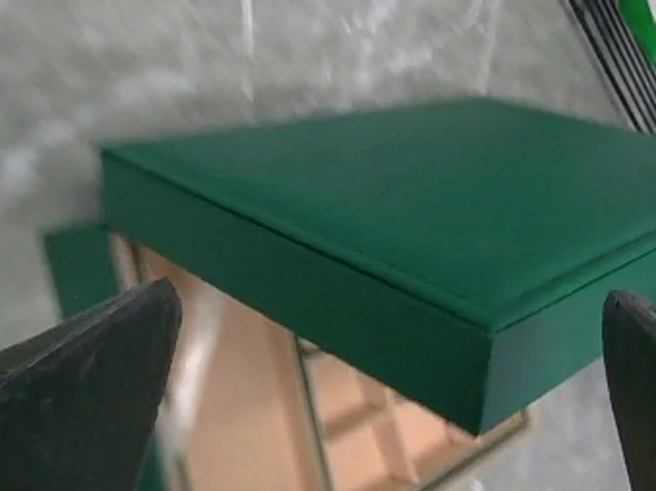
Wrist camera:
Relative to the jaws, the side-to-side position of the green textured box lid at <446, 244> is 1.3 cm to the right.
